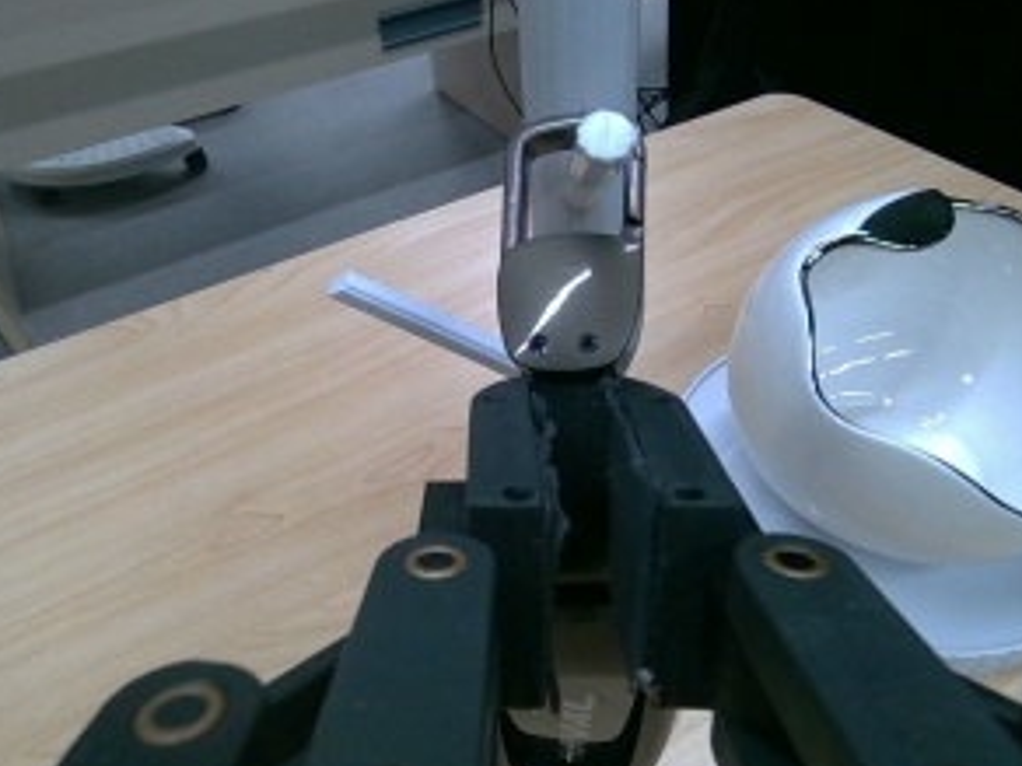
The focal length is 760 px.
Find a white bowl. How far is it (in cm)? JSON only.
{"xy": [943, 362], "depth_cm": 30.4}
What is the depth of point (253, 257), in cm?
149.8
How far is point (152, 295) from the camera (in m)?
1.43
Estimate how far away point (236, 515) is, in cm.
32.6
